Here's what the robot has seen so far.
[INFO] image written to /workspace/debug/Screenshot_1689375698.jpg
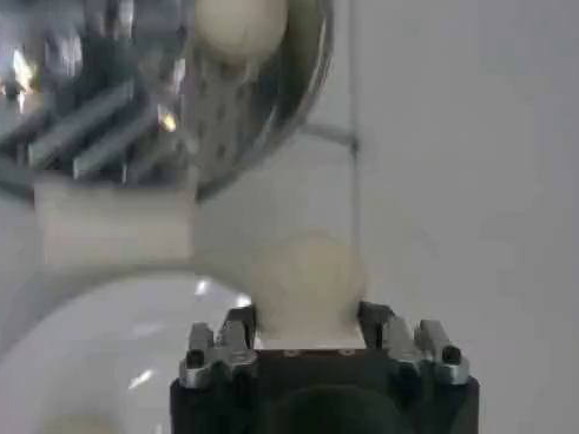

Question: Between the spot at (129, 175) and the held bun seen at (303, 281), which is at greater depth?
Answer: The spot at (129, 175).

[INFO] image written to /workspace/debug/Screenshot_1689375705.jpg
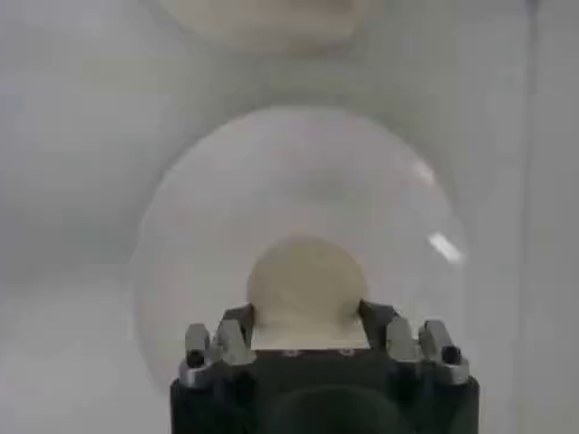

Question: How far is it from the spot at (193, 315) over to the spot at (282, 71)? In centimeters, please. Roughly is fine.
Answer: 23 centimetres.

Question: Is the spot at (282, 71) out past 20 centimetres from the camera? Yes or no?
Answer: Yes.

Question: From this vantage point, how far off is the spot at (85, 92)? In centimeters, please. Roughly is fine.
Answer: 31 centimetres.

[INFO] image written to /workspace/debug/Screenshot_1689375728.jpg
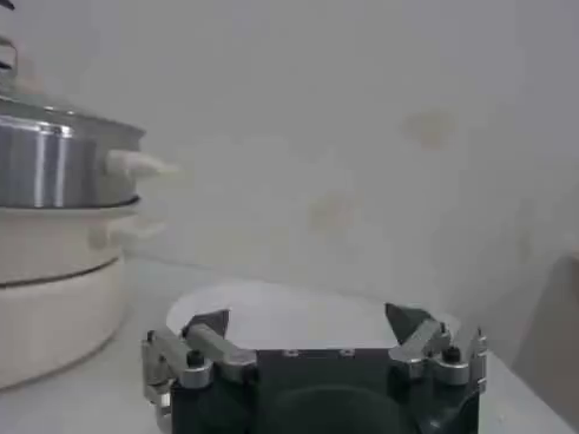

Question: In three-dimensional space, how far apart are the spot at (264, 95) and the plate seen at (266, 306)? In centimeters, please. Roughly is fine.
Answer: 36 centimetres.

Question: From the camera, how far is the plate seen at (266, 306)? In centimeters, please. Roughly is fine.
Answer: 56 centimetres.

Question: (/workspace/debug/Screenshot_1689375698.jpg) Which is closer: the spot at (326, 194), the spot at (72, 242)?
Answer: The spot at (72, 242).

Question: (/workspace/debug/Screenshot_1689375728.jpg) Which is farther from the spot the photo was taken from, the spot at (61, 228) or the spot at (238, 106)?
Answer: The spot at (238, 106).

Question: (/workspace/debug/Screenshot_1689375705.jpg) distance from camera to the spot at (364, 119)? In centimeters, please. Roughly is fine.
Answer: 35 centimetres.

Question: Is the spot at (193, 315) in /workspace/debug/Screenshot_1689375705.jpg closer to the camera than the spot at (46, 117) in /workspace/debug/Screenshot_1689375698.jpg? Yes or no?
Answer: No.

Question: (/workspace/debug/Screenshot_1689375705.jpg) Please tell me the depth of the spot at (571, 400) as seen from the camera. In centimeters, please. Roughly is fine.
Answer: 43 centimetres.

